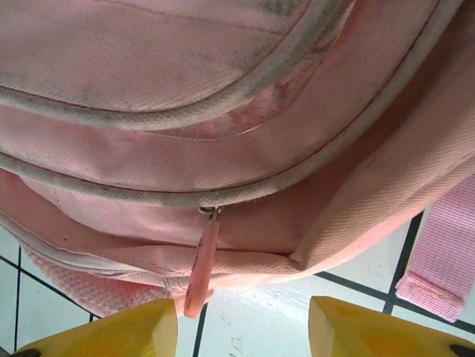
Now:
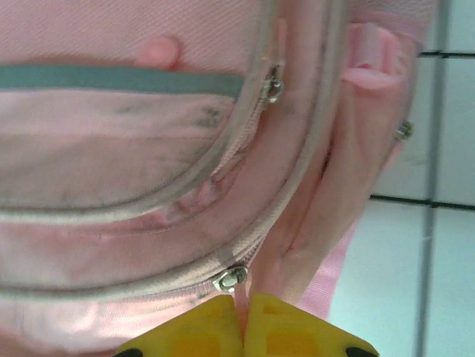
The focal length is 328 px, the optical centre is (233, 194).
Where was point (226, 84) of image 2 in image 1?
out of view
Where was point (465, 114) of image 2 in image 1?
out of view
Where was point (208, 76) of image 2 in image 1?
out of view
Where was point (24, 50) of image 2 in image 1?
out of view
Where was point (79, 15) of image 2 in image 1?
out of view
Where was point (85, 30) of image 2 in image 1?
out of view
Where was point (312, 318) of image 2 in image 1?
on the gripper
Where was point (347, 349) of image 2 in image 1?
on the gripper
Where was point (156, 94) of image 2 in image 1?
out of view
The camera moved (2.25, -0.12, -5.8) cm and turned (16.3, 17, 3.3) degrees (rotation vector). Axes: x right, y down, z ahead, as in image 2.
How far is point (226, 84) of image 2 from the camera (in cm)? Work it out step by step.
Same point in image 1: out of view, so can't triangulate
Estimated depth ≈ 13.8 cm
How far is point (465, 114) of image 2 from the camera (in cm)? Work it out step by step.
Same point in image 1: out of view, so can't triangulate
Estimated depth ≈ 20.6 cm
